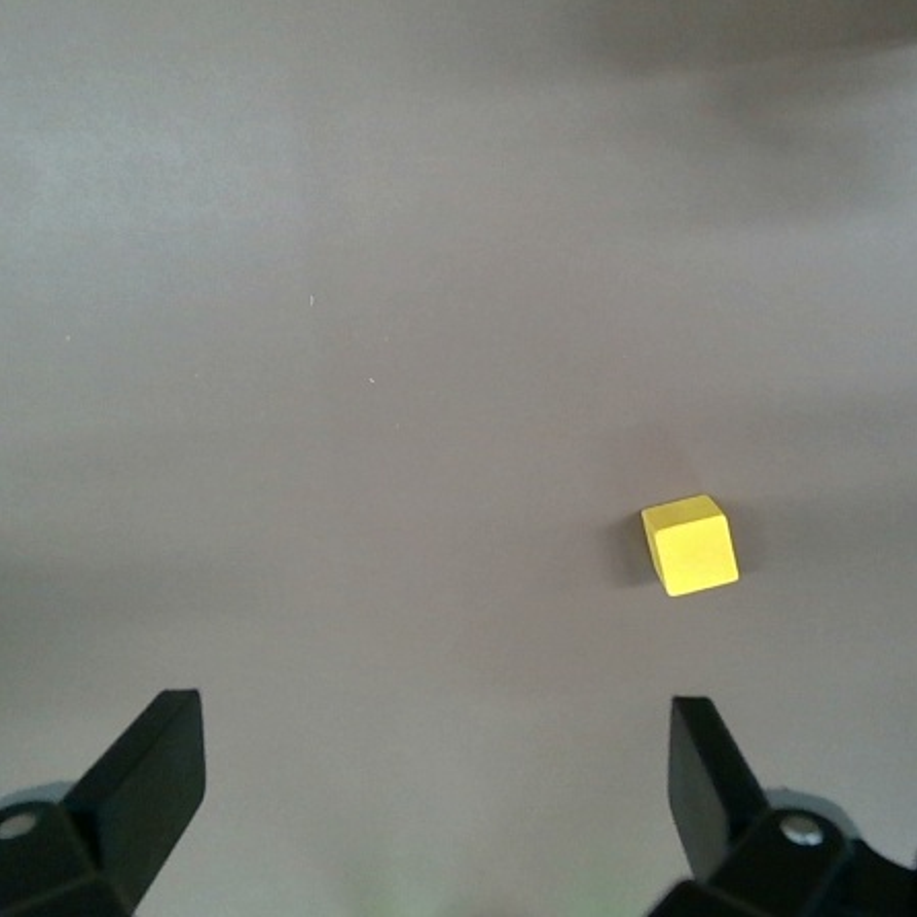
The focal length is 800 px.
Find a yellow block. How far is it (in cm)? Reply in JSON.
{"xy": [689, 541], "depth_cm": 53.2}
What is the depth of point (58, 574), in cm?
59.3
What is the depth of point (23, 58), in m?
0.516
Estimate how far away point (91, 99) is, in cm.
52.1
